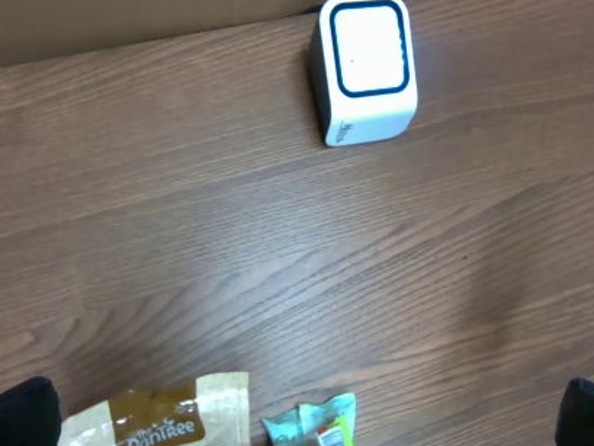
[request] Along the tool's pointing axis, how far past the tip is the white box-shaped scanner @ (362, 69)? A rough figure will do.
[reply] Close to 16 inches.
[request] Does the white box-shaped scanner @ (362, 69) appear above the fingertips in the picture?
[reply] Yes.
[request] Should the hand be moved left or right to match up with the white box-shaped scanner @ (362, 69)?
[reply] Right, I think.
